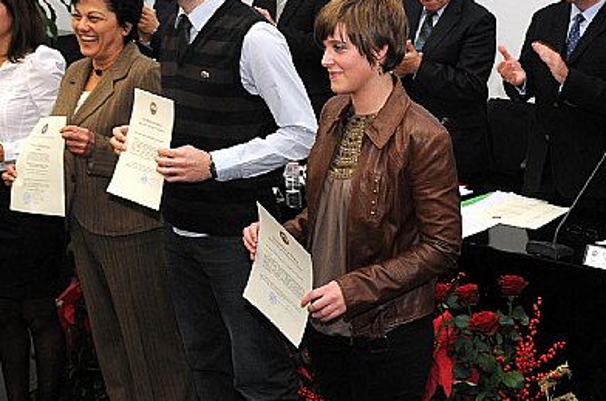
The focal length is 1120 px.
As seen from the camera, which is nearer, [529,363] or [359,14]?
[359,14]

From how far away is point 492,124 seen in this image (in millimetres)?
5546

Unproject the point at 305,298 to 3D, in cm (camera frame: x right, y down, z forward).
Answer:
(1, 22, 251)

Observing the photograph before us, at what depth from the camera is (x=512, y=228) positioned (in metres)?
3.76

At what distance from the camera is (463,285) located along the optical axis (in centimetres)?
345

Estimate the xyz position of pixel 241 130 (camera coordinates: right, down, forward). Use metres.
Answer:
(-0.17, -0.19, 3.09)

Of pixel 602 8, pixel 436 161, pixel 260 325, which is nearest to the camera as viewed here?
pixel 436 161

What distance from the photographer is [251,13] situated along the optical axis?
3062mm

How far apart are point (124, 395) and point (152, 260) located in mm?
568

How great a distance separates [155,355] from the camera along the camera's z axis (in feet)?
12.0

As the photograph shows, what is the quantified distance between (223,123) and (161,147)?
183mm

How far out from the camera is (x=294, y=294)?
102 inches

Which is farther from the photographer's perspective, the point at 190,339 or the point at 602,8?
the point at 602,8

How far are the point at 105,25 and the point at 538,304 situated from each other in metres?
1.56

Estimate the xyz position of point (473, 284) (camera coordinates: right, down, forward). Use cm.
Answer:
(54, 27, 356)

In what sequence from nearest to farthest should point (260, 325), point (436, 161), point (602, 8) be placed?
1. point (436, 161)
2. point (260, 325)
3. point (602, 8)

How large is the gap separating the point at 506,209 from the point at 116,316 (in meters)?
1.40

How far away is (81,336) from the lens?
4.29 meters

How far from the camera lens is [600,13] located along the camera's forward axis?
13.7 feet

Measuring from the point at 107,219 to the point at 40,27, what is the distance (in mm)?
744

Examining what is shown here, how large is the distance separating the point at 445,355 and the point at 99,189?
116cm

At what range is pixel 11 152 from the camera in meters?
3.61

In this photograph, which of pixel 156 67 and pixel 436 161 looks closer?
pixel 436 161
